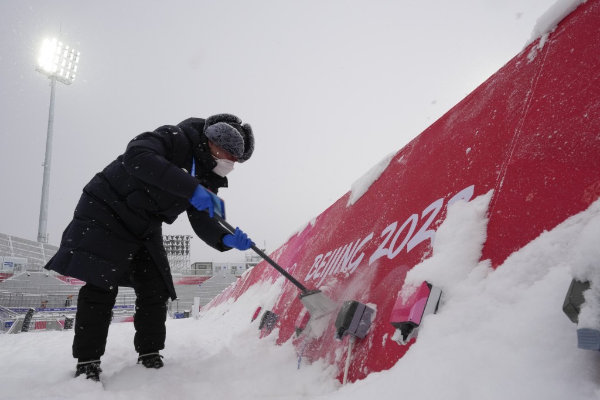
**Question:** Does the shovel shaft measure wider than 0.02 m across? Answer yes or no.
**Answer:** yes

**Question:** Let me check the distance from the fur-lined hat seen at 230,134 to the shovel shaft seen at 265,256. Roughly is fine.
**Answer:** 0.9 m

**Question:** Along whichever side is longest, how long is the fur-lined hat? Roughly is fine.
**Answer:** Somewhere around 0.3 m.

